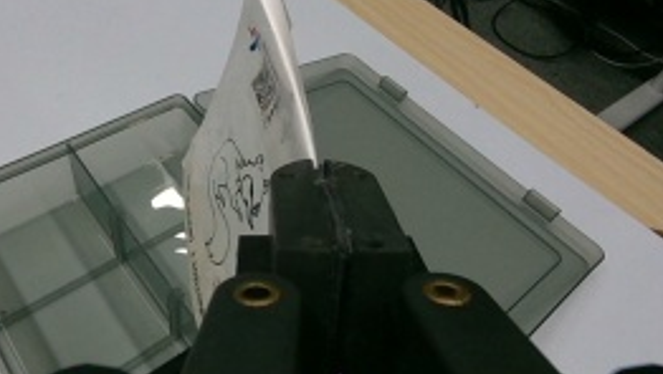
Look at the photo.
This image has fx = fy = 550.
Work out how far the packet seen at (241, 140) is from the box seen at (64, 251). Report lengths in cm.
17.2

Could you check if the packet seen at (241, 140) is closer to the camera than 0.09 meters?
no

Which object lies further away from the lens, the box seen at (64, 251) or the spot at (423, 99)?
spot at (423, 99)

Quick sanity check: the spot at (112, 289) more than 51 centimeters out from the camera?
no

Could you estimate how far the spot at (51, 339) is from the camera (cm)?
22.8

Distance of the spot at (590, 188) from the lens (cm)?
35.3

